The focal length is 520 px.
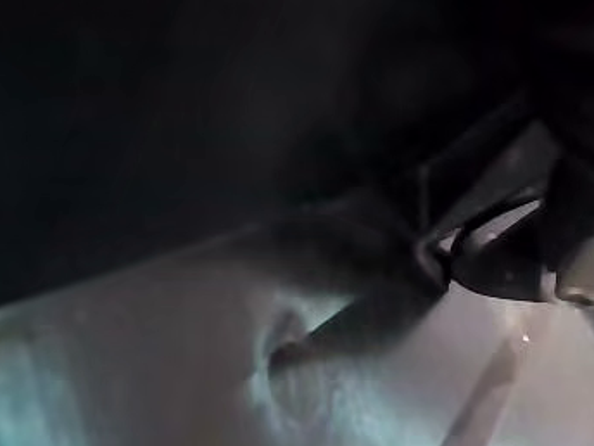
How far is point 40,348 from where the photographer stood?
0.062m

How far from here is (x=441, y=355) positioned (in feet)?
0.430

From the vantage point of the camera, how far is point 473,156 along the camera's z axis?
0.331 feet

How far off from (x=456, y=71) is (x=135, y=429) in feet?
0.221

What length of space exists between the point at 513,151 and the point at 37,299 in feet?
0.265

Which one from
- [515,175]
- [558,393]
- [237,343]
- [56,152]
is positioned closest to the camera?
[56,152]

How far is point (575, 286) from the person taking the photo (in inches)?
3.28

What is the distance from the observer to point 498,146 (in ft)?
0.314

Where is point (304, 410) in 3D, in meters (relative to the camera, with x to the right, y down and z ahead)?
(0.001, 0.032, 0.085)

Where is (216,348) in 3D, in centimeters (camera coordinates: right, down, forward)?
(-1.2, 1.9, 7.7)

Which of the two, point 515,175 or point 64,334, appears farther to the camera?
point 515,175

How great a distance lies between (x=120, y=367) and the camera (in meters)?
0.066

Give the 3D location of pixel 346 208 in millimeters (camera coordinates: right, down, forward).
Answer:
(11, -3, 123)

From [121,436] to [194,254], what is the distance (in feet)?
0.115

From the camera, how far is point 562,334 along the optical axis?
182mm

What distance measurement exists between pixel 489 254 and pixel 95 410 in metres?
0.095

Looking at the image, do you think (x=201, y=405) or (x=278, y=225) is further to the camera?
(x=278, y=225)

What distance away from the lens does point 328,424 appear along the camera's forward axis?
0.088 meters

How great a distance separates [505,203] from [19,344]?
0.097 metres

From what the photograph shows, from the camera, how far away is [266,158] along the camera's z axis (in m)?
0.082

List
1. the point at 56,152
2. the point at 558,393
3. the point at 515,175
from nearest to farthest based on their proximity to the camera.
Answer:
1. the point at 56,152
2. the point at 515,175
3. the point at 558,393

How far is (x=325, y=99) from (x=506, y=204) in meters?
0.059

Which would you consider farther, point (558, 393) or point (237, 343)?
point (558, 393)
